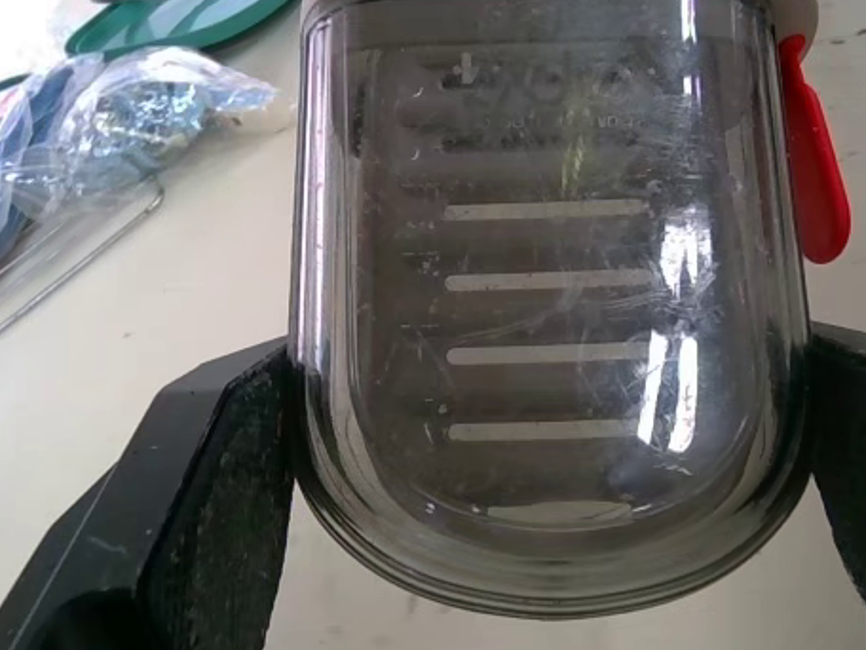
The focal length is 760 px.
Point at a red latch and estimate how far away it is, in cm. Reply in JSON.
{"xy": [817, 175], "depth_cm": 10.0}
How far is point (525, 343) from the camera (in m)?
0.088
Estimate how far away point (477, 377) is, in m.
0.088
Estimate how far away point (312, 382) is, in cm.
9.1
